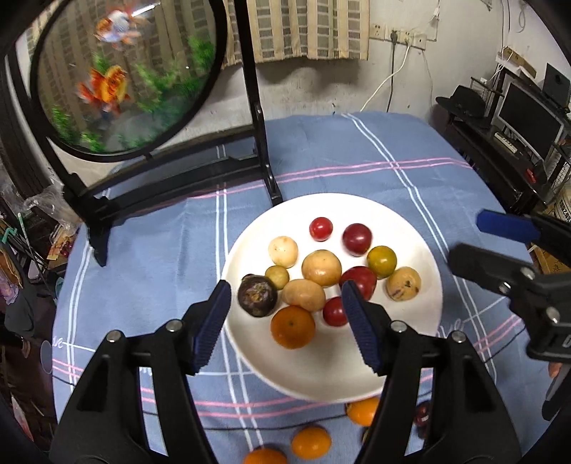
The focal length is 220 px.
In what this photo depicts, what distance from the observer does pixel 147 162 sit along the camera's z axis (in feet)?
0.891

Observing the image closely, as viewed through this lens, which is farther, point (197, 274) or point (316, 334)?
point (197, 274)

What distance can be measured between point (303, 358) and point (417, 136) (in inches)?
19.42

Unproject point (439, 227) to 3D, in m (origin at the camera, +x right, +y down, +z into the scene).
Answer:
(0.235, 0.003, 0.274)

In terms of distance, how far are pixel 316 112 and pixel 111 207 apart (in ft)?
3.073

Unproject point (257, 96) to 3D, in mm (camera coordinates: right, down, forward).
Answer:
(-36, -169, 250)

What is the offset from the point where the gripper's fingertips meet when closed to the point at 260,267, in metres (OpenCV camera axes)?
(-0.029, 0.016, 0.132)

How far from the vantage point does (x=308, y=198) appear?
0.979 feet

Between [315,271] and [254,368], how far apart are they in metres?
0.121

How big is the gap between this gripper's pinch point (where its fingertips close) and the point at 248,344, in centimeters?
11.7

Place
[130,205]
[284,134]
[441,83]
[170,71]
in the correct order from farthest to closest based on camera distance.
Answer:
1. [441,83]
2. [284,134]
3. [130,205]
4. [170,71]

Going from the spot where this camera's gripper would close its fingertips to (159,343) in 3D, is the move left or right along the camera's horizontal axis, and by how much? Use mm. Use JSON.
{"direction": "left", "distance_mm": 45}

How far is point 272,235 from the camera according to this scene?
0.926 feet

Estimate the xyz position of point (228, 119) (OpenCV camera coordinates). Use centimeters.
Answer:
(-25.8, -49.0, 89.9)

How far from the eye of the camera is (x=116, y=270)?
28.1 centimetres

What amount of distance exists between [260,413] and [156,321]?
173 millimetres

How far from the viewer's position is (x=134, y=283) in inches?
10.44

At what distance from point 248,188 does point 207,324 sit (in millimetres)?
308

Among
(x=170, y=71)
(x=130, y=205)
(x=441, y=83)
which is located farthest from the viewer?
(x=441, y=83)

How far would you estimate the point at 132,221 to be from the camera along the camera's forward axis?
1.117 ft

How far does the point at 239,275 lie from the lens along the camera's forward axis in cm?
24.8

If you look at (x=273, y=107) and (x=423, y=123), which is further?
(x=273, y=107)

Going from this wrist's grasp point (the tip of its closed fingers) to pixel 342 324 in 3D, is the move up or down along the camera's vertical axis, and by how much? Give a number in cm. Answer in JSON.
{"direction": "down", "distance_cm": 6.7}

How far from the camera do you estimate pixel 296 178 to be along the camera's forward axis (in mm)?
359

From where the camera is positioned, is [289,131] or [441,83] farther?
[441,83]

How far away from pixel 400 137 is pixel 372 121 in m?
0.080

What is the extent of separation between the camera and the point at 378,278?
0.777ft
